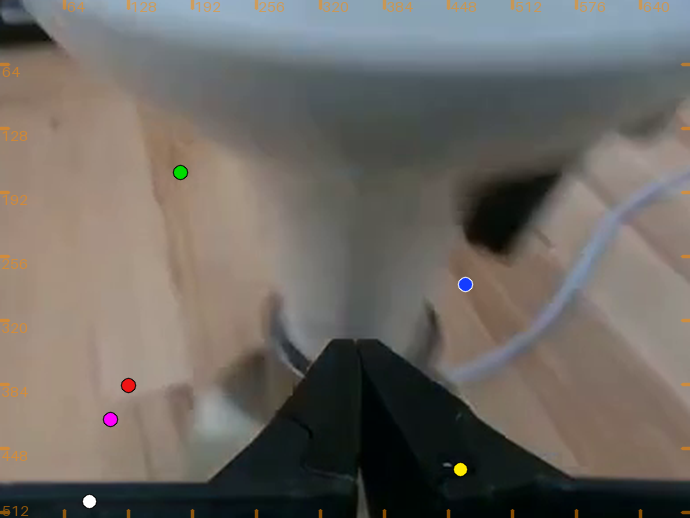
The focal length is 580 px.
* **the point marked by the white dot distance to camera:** 3.3 centimetres.
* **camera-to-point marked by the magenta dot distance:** 19.6 centimetres.
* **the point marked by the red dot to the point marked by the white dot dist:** 18.8 centimetres.
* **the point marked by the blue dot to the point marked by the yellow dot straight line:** 20.2 centimetres.
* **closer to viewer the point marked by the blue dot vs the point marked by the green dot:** The point marked by the blue dot.
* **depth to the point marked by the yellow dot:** 6.1 centimetres.
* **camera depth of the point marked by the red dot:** 20.7 centimetres.
